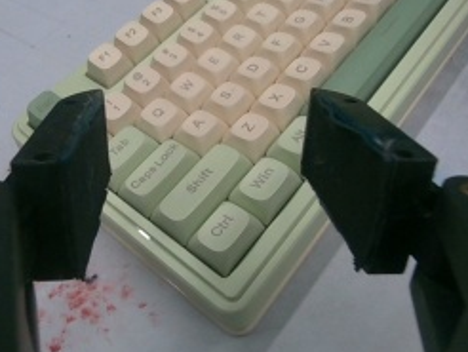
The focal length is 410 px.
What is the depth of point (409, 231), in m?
0.08
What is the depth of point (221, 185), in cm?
15.2
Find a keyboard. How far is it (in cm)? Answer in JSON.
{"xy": [333, 4], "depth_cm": 19.9}
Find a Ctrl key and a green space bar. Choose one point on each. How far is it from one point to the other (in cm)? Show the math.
Ctrl key: at (225, 238), depth ≈ 13.9 cm
Green space bar: at (368, 65), depth ≈ 17.1 cm
Offset in the image plane ≈ 9.0 cm
Depth offset = 17.1 − 13.9 = 3.2 cm
Straight-line distance = √(offset in the image plane² + depth offset²) = √(9.0² + 3.2²) = 9.6 cm
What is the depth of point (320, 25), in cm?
19.5
